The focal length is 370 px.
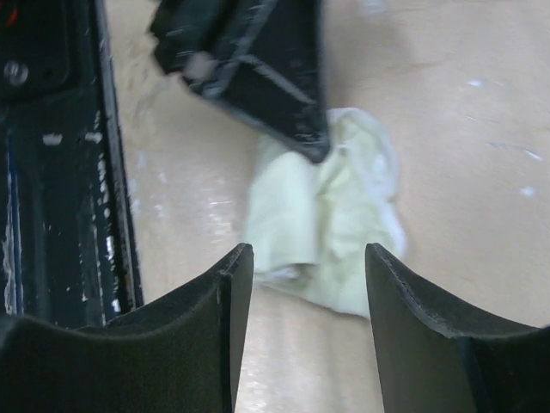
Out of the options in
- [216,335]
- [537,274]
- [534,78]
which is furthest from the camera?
[534,78]

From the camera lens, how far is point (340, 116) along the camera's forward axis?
226 millimetres

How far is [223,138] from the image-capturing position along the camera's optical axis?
0.792 ft

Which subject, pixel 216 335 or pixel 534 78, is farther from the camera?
pixel 534 78

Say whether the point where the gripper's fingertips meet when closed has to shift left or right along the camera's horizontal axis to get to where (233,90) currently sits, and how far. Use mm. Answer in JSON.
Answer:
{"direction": "left", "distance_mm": 31}

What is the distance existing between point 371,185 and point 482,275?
78mm

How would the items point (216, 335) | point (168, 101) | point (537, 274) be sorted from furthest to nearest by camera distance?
point (168, 101) → point (537, 274) → point (216, 335)

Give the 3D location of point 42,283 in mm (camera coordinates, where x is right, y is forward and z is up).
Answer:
(-141, 241, -47)

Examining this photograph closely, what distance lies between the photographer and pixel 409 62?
0.225 metres

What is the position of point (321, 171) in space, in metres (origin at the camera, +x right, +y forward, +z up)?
(0.027, 0.208, 0.019)

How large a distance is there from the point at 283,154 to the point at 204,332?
132mm

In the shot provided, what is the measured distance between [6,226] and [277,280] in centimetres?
17.9

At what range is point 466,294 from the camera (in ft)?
0.625

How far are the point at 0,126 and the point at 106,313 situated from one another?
0.150 meters

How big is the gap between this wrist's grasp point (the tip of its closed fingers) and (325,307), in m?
0.070

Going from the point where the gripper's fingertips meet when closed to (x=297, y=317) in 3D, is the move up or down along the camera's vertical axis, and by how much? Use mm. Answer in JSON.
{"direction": "down", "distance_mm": 45}

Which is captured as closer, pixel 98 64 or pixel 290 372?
pixel 290 372

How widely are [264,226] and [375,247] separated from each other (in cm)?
8.0

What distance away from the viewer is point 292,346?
0.205 meters

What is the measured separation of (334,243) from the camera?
20.5 centimetres

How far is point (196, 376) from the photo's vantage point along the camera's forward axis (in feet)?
0.253

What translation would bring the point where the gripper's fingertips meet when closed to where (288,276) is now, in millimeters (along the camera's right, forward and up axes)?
(-6, 50, -20)

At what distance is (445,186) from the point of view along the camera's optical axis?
20.5 centimetres

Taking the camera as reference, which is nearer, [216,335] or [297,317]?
[216,335]

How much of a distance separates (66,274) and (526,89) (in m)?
0.298

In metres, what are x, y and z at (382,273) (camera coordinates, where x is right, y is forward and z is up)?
(0.032, 0.109, -0.020)

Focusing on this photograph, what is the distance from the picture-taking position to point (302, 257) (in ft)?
0.608
